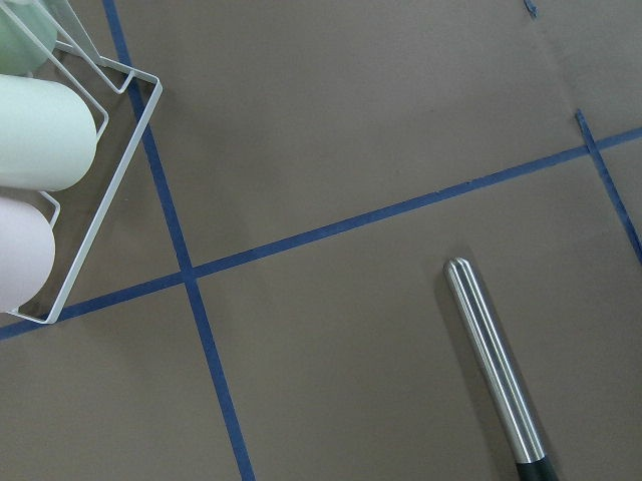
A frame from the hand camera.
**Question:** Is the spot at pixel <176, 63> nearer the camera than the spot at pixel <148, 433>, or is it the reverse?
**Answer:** the spot at pixel <148, 433>

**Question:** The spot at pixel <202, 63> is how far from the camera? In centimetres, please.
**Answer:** approximately 43.4 centimeters

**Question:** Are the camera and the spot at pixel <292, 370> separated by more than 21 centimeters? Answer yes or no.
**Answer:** yes

